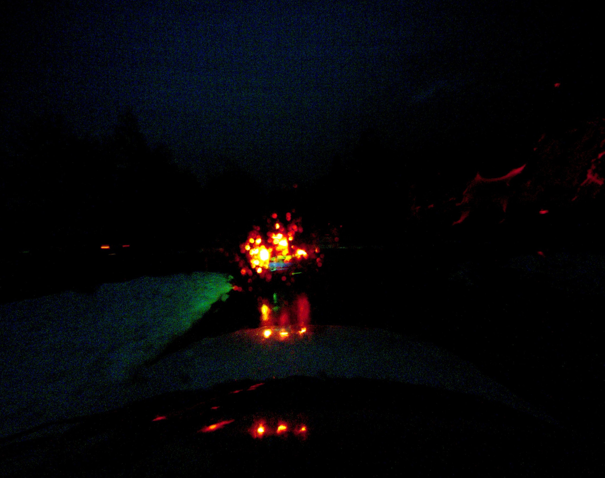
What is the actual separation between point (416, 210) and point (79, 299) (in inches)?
1719

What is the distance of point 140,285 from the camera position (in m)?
6.48

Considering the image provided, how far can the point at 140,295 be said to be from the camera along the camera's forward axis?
5.39 meters

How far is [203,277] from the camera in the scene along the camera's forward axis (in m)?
8.00

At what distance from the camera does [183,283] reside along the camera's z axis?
6.83 m

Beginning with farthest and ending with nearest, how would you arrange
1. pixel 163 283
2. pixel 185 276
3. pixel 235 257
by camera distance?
pixel 235 257, pixel 185 276, pixel 163 283

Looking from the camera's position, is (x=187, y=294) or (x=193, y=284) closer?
(x=187, y=294)

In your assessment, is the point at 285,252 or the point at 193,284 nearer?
the point at 193,284

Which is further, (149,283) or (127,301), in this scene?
(149,283)

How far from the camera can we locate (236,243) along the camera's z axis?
45722mm

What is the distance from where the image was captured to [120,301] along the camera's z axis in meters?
4.94

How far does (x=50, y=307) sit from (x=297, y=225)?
599cm

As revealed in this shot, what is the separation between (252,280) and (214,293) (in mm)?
2334

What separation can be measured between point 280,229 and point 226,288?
8.73 ft

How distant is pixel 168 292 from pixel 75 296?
1906 millimetres

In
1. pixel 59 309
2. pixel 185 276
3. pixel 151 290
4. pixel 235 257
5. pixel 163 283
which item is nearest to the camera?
pixel 59 309

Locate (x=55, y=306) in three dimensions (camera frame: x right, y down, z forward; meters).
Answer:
(-4.93, 1.32, 4.63)

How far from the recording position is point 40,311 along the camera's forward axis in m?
4.21

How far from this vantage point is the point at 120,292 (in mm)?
5738

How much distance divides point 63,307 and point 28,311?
1.44ft

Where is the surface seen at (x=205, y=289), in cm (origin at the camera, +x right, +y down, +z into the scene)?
(-260, 133, 614)

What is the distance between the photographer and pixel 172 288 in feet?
20.1

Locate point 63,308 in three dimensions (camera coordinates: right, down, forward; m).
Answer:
(-4.65, 1.33, 4.51)
